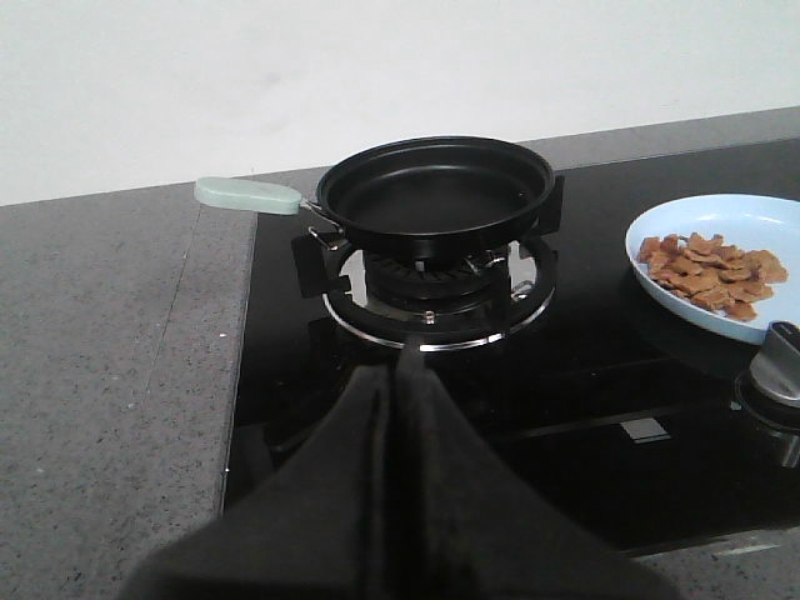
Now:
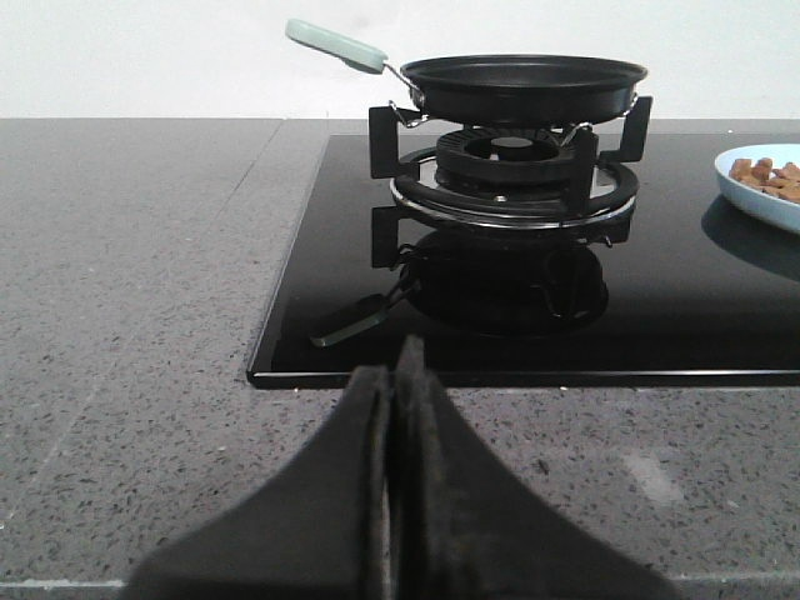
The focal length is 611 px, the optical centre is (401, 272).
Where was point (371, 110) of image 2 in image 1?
[294, 241]
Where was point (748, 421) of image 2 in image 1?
out of view
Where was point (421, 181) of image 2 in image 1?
[353, 292]
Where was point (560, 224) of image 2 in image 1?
[486, 340]
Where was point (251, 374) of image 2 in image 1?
out of view
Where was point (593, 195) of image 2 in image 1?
[514, 298]
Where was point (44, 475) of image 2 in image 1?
out of view
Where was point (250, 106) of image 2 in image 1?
[171, 174]
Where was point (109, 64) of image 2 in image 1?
[14, 153]
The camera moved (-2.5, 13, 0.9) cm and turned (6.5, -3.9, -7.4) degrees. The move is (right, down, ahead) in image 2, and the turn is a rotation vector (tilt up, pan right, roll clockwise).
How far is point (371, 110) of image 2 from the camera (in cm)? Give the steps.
Same point in image 1: (294, 241)
Lens distortion: small
Without the rotation = (294, 241) rotated by (-6.5, 3.9, 7.4) degrees = (337, 299)
Disparity in y = 299 - 110 = 189 px
Pixels from centre = 299 - 272 = 27 px
Depth = (focal length * move down - pixels from centre * move ahead) / disparity = (611 * 13 - 27 * 0.9) / 189 = (7943 - 24.3) / 189 = 7918.7 / 189 = 41.9 cm
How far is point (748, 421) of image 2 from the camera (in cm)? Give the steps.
Same point in image 1: out of view, so can't triangulate
Depth: about 22.9 cm
